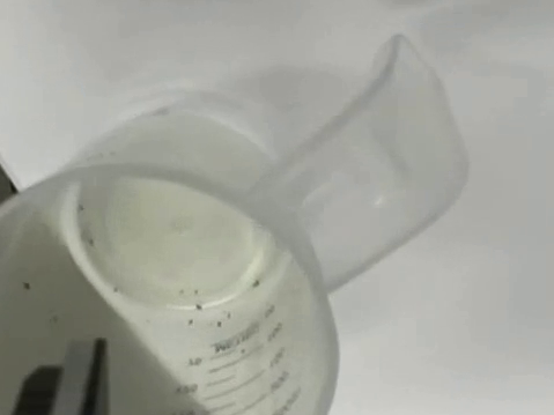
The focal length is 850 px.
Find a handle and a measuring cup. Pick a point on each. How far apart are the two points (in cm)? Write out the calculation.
Handle: pixel (374, 176), depth ≈ 24.3 cm
Measuring cup: pixel (178, 247), depth ≈ 26.0 cm
Gap in the image plane ≈ 5.9 cm
Depth gap = 26.0 − 24.3 = 1.7 cm
Straight-line distance = √(gap in the image plane² + depth gap²) = √(5.9² + 1.7²) = 6.1 cm
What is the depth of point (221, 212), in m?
0.253
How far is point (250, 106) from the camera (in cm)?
23.9
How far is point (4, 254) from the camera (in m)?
0.196
